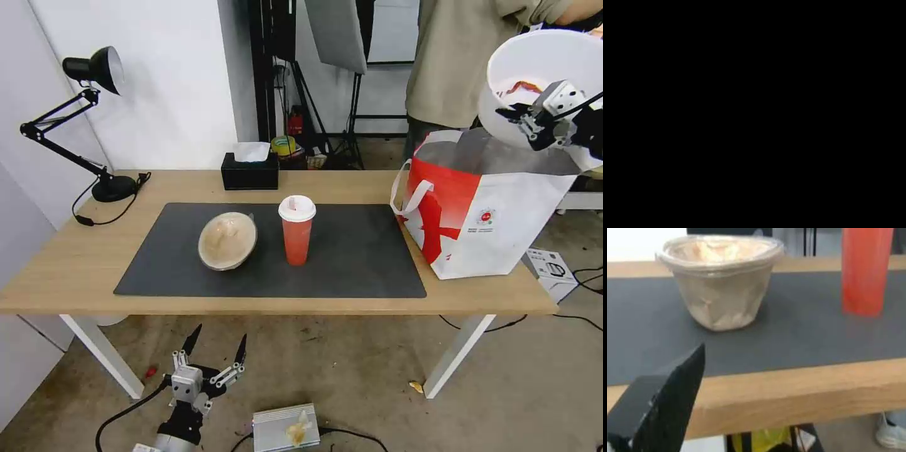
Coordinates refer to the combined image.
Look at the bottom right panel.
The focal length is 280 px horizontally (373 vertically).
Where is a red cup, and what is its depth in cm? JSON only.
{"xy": [867, 234], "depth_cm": 33.0}
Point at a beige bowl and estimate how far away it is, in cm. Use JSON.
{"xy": [719, 286], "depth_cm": 27.2}
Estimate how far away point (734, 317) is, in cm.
30.8
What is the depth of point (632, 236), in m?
0.74
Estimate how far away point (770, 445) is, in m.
1.23
